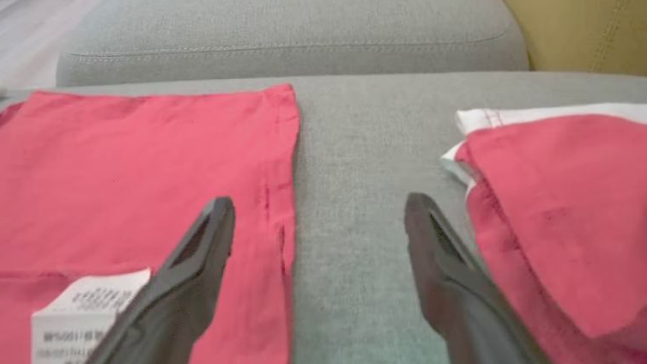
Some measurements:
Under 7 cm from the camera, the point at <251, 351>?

no

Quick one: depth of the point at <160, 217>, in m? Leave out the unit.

0.188

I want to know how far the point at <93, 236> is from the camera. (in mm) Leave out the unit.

180

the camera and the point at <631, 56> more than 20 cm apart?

yes

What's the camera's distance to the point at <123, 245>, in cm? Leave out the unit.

17.5

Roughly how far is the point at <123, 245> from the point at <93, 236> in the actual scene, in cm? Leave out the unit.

1.6

